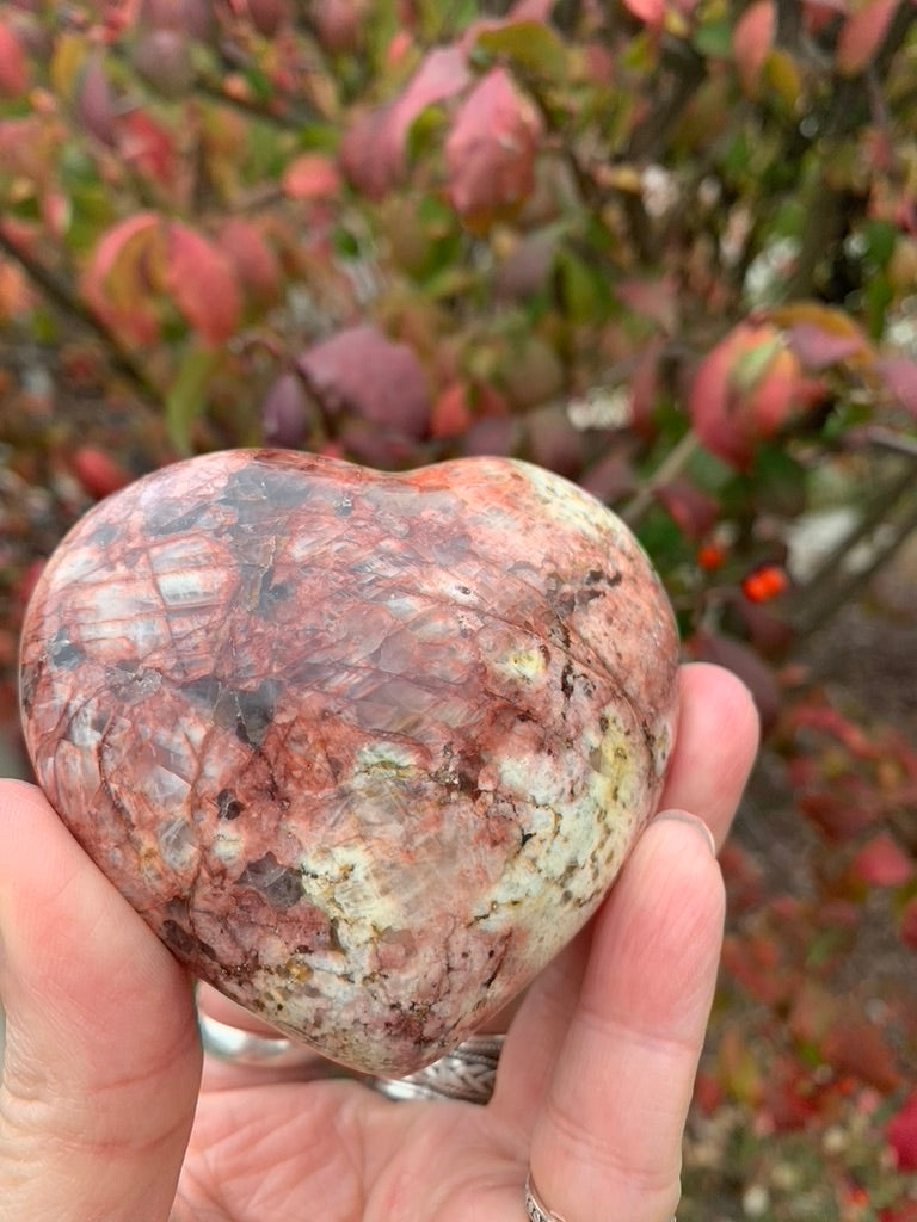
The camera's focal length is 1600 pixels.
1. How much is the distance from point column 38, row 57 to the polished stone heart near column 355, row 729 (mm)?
152 mm.
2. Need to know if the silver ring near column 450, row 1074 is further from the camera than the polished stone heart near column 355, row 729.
Yes.
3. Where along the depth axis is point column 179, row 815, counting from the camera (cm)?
18.3 cm.
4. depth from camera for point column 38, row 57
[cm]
27.2 cm.
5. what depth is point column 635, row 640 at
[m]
0.199 m.
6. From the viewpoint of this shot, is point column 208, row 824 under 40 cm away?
Yes.
